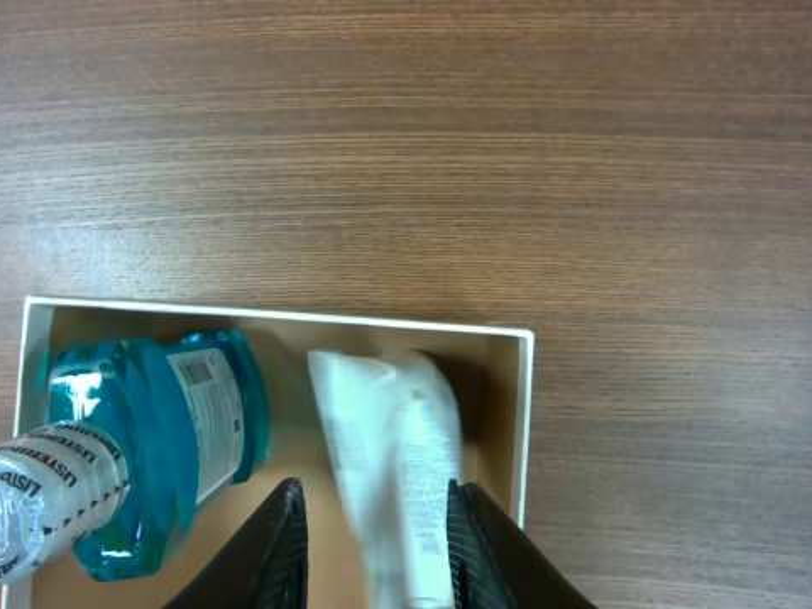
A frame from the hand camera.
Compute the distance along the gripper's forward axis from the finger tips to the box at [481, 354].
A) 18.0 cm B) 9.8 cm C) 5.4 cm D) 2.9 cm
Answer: A
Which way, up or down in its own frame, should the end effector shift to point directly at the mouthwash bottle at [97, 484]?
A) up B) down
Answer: B
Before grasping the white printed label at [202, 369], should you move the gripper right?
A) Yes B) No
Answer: B
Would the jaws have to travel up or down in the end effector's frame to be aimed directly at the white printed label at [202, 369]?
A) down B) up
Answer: A
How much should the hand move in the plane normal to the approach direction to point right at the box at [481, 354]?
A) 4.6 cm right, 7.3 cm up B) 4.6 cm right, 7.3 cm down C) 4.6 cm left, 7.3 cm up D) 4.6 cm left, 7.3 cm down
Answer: B
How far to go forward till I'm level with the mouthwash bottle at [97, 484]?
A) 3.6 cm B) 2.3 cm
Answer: A
